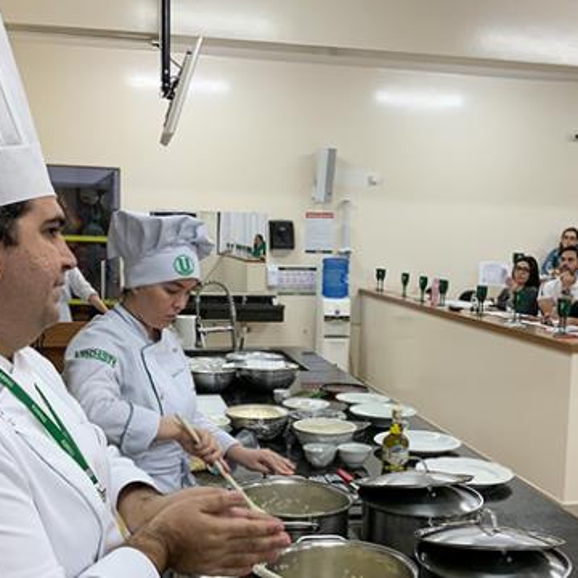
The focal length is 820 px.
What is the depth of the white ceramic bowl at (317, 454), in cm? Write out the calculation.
Edges: (302, 449), (337, 449)
Actual span ~ 9.7 cm
Apparent span = 337 - 302 = 35 px
Depth = focal length * actual span / apparent span = 820 * 9.7 / 35 = 227.3 cm
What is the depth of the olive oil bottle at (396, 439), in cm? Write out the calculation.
Edges: (396, 406), (396, 471)
Actual span ~ 16.4 cm
Apparent span = 471 - 406 = 65 px
Depth = focal length * actual span / apparent span = 820 * 16.4 / 65 = 206.9 cm
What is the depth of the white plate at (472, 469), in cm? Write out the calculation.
Edges: (421, 460), (511, 481)
Actual span ~ 24.8 cm
Apparent span = sqrt((511 - 421)**2 + (481 - 460)**2) = 92 px
Depth = focal length * actual span / apparent span = 820 * 24.8 / 92 = 221.0 cm
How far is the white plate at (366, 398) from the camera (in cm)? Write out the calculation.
Edges: (335, 398), (390, 398)
Actual span ~ 20.1 cm
Apparent span = 390 - 335 = 55 px
Depth = focal length * actual span / apparent span = 820 * 20.1 / 55 = 299.7 cm
